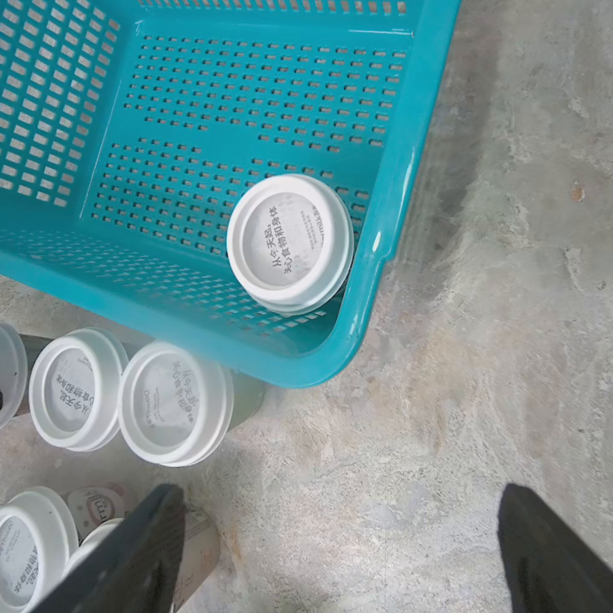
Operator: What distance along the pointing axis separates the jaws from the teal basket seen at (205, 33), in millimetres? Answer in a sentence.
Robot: Measured along the approach axis, the fingertips are short of the teal basket seen at (205, 33) by 345 mm.
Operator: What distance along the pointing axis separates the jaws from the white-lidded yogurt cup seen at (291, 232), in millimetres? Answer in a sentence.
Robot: Measured along the approach axis, the fingertips are short of the white-lidded yogurt cup seen at (291, 232) by 151 mm.
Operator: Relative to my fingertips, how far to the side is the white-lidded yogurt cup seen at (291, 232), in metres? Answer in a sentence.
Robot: The side-to-side move that centers the gripper on the white-lidded yogurt cup seen at (291, 232) is 0.030 m left.
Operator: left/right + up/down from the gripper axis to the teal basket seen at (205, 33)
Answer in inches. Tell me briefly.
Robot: It's 4.8 in left and 3.8 in up.
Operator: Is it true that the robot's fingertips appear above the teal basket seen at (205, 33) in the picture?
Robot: No.
